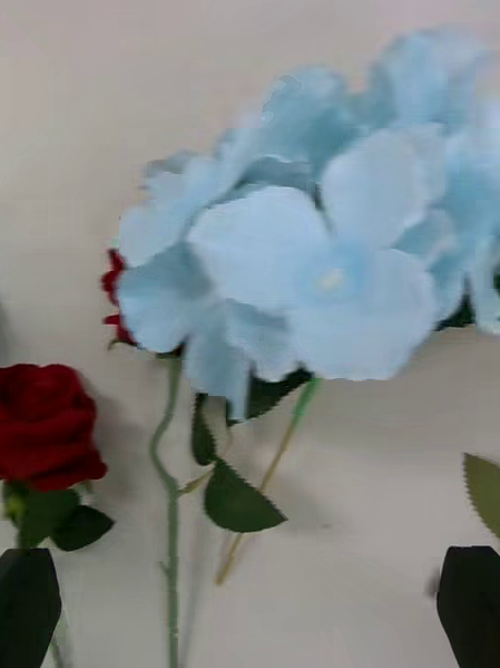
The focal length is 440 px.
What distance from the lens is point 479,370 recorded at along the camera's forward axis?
217mm

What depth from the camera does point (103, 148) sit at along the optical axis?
258 mm

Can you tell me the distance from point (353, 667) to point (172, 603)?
0.119 m

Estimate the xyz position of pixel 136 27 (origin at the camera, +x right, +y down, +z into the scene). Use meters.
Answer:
(-0.063, -0.171, 0.244)

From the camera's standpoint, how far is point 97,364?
27.8cm

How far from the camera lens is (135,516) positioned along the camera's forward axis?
0.285m

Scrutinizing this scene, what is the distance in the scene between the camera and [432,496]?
231 mm

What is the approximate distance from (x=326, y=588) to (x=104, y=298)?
0.220 m

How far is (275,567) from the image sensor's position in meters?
0.261

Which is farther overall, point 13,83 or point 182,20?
point 13,83

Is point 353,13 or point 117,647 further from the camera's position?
point 117,647

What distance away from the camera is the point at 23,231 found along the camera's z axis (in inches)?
11.06

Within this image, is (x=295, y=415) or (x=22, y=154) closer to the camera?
(x=295, y=415)

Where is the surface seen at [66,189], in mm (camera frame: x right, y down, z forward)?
(-114, -90, 268)

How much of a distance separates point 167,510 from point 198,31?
27.9cm

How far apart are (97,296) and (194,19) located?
0.163m

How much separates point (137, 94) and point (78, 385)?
0.173 metres

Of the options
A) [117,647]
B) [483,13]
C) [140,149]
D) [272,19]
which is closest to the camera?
[483,13]

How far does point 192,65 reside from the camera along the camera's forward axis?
0.780 feet

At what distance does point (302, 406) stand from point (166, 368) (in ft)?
0.278

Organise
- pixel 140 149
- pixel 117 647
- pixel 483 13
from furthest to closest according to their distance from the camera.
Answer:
pixel 117 647 > pixel 140 149 > pixel 483 13

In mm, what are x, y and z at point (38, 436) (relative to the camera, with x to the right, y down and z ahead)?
(-113, 55, 229)

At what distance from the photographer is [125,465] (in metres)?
0.282
